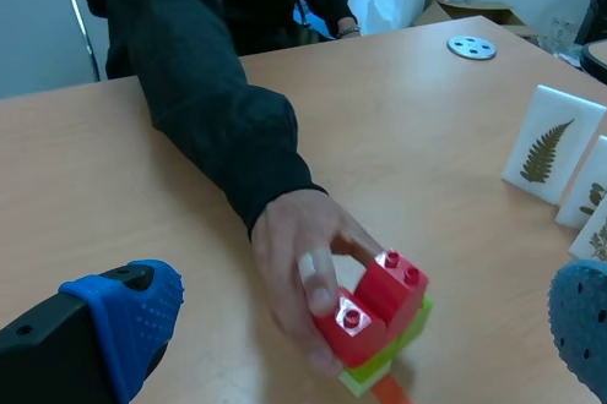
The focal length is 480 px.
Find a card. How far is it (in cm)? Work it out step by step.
Position in the image: (562, 121)
Opposite edges: (526, 190), (573, 95)
Apparent size = sqrt((573 - 526)^2 + (190 - 95)^2) = 106 px
True size ≈ 10.2 cm
Distance = focal length * true size / apparent size = 480 * 10.2 / 106 = 46.2 cm
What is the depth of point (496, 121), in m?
0.587
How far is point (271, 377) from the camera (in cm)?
33.5
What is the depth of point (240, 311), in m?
0.368
